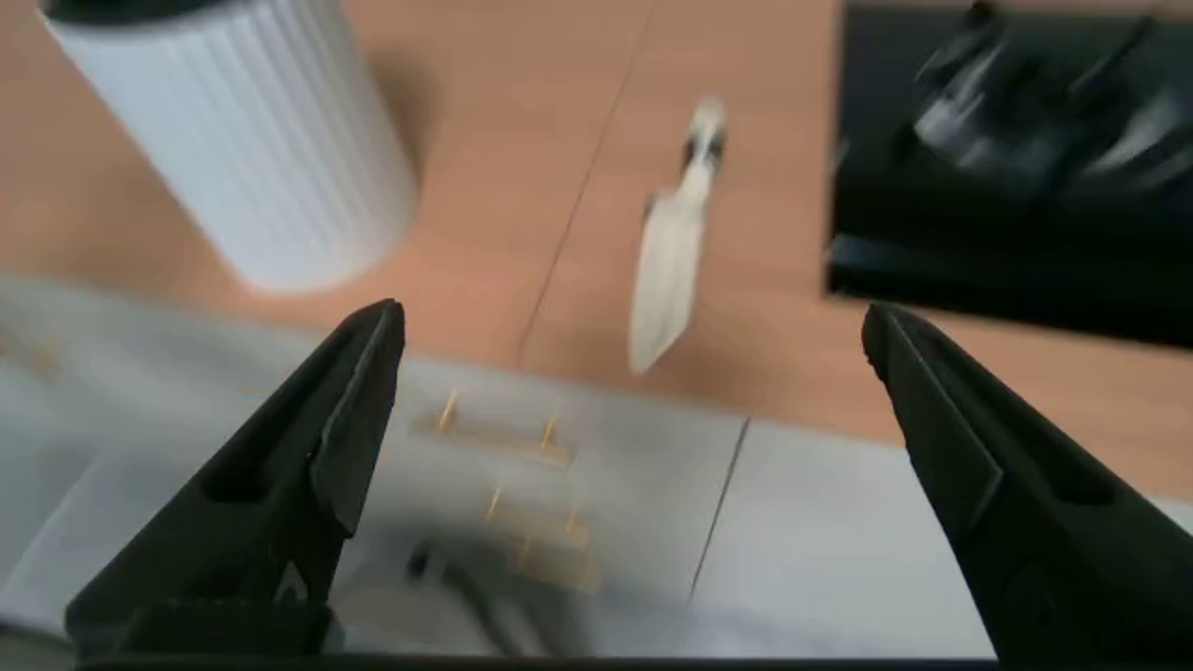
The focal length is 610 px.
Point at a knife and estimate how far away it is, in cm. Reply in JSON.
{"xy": [675, 252], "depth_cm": 44.4}
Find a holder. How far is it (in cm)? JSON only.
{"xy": [245, 138], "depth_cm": 33.2}
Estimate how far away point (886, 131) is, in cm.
51.8
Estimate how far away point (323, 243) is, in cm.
40.8
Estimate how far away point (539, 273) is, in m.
0.46
